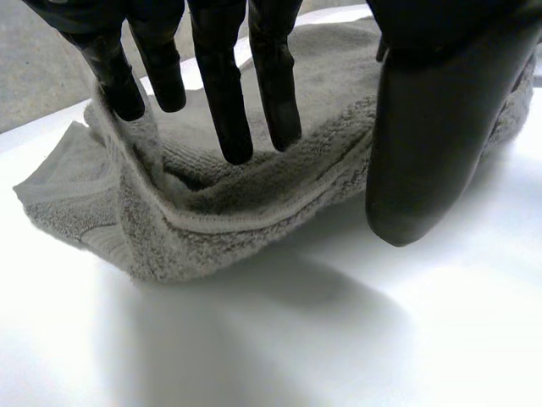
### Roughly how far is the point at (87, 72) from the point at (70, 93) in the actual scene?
5.2 cm.

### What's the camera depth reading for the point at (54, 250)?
28.8 cm.

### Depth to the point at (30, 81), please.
57.6 cm.

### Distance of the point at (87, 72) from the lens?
63.0 cm.

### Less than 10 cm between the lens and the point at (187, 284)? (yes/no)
No.

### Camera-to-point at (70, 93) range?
62.1 cm.

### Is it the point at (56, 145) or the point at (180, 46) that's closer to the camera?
The point at (56, 145).

